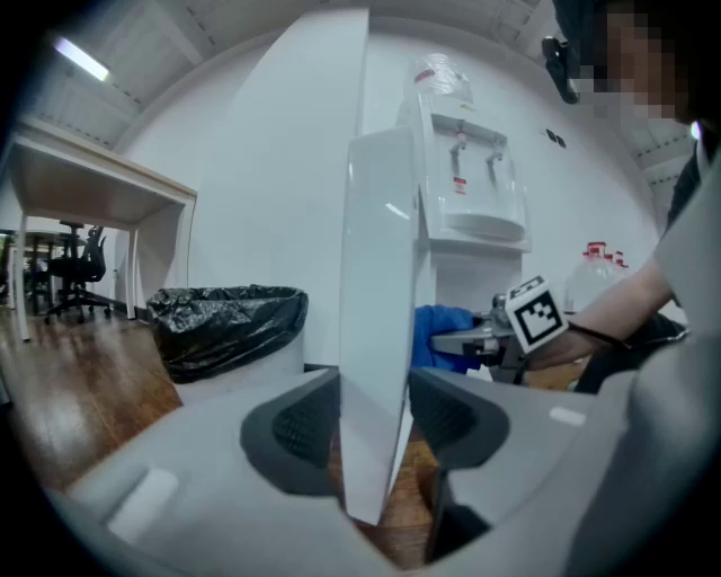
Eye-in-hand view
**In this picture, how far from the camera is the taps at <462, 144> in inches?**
11.9 inches

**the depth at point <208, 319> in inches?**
5.2 inches

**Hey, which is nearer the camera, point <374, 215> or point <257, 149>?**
Point <374, 215>

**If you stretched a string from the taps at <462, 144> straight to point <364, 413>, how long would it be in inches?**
20.4 inches

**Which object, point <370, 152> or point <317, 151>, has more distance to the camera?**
Point <317, 151>

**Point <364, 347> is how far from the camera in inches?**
3.4 inches

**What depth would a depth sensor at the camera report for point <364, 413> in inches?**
3.4 inches

